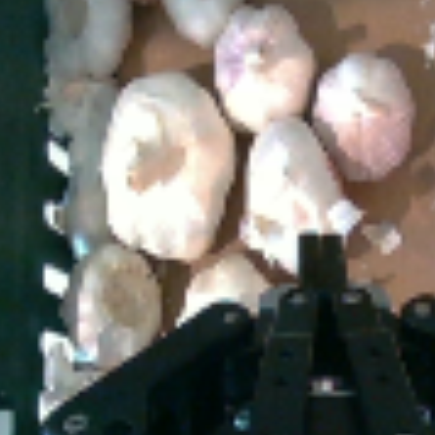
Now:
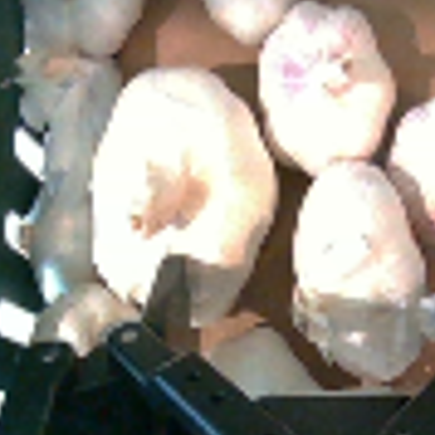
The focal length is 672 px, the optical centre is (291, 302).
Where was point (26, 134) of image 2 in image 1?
[55, 144]
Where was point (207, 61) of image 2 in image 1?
[180, 65]
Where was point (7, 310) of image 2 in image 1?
[51, 272]
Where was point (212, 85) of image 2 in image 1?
[181, 81]
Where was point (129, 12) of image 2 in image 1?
[119, 40]
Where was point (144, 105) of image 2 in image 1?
[129, 105]
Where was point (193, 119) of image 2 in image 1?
[164, 109]
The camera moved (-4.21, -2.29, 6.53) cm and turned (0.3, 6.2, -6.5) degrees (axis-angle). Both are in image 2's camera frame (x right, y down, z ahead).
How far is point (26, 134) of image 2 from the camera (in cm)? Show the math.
Match in image 1: (55, 144)
Lens distortion: too large to triangulate
Estimated depth ≈ 21.0 cm
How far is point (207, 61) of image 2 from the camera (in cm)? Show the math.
Match in image 1: (180, 65)
Lens distortion: too large to triangulate
Estimated depth ≈ 21.7 cm
